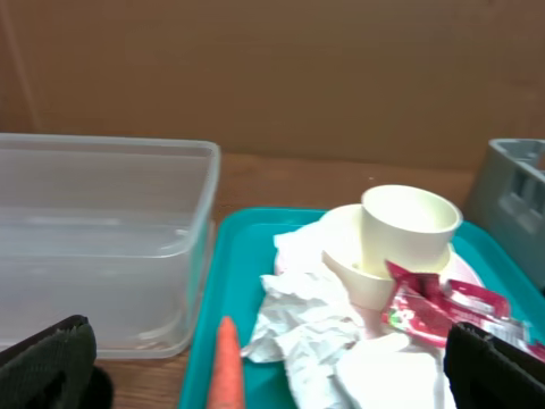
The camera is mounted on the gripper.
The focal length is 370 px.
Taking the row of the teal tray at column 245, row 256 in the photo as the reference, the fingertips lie below it.
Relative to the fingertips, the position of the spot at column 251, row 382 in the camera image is lower.
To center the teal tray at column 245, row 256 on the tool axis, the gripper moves 2.7 cm to the left and 14.3 cm down.
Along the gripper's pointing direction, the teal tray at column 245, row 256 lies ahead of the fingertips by 24.9 cm.
